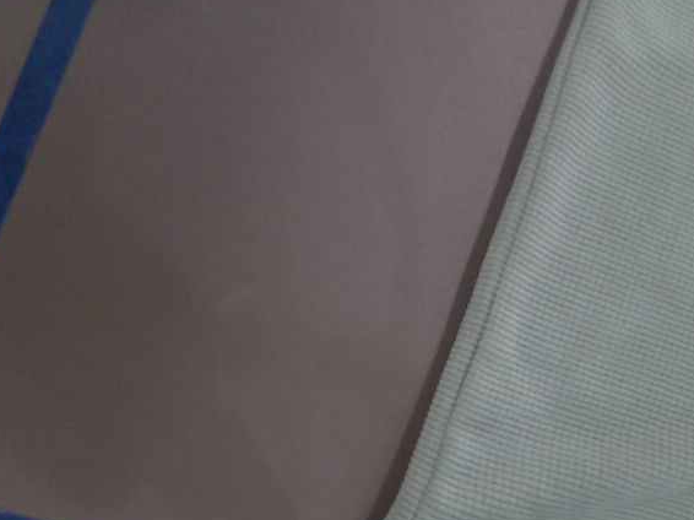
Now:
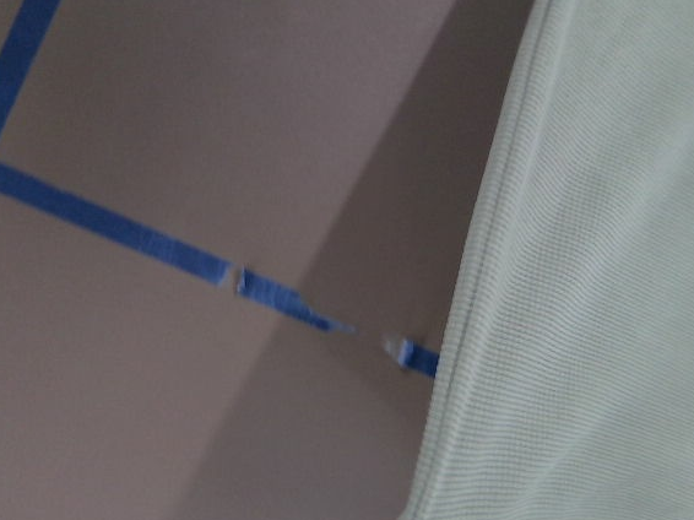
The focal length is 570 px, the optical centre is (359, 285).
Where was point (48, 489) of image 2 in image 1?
out of view
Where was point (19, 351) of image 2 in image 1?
out of view
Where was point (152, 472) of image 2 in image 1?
out of view
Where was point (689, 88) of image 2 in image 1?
out of view
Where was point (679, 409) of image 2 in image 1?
out of view
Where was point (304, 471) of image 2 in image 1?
out of view
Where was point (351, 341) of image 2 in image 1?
out of view
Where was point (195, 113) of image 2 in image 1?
[179, 385]
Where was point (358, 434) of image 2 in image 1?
out of view
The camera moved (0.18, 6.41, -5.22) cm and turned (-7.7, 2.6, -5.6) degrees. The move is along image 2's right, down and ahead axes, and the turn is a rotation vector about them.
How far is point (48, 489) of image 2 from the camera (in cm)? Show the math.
Match in image 1: out of view, so can't triangulate
Estimated depth ≈ 21.7 cm
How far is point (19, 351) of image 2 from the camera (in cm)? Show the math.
Match in image 1: out of view, so can't triangulate
Estimated depth ≈ 20.7 cm
